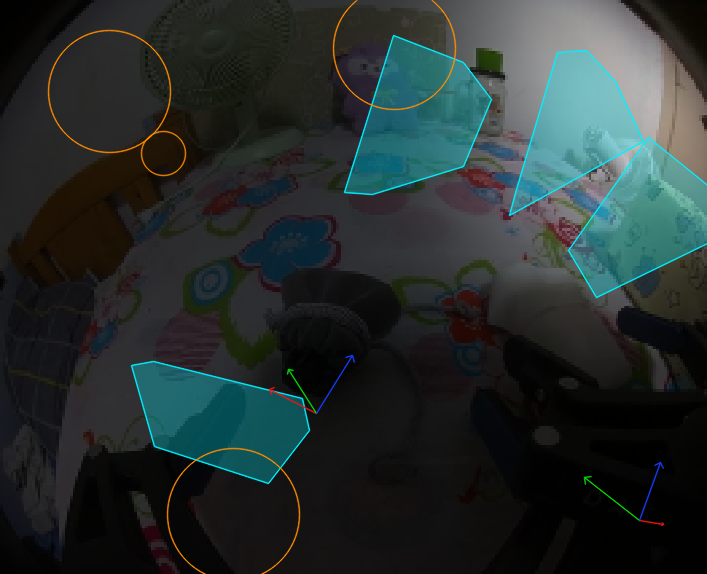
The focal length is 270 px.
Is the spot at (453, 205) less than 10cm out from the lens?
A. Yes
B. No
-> B.
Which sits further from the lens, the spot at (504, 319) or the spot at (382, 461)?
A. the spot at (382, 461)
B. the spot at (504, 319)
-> B.
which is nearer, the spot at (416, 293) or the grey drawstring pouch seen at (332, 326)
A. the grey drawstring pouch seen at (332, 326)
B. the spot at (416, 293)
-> A.
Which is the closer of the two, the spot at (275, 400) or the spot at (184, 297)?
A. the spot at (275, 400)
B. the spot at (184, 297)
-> A.
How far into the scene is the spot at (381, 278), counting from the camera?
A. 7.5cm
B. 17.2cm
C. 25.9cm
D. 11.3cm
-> B.
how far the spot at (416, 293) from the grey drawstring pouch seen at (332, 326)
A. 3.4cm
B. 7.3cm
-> B.
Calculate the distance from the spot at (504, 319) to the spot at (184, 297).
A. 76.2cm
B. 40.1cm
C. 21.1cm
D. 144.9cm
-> C.
